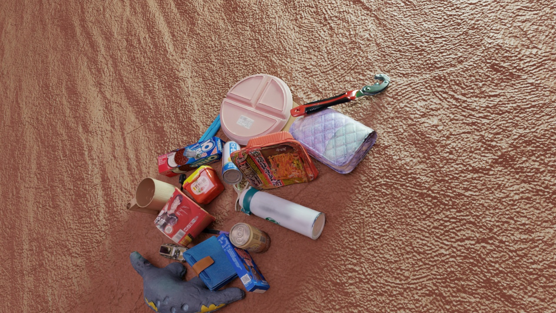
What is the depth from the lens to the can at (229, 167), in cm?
108.0
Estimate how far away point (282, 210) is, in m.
0.956
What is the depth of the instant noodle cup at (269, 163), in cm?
100.3
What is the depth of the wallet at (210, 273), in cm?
100.7
